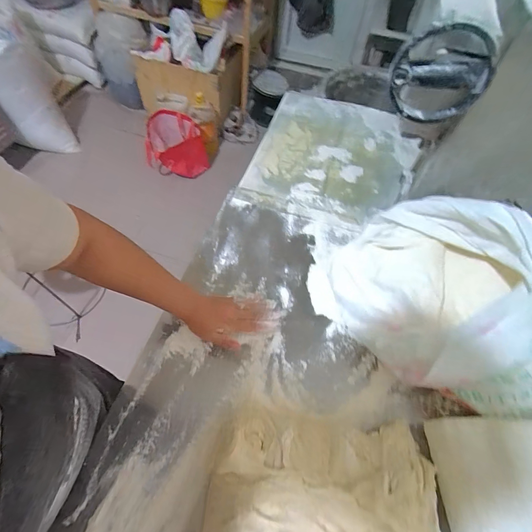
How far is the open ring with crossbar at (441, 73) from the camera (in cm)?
37.6
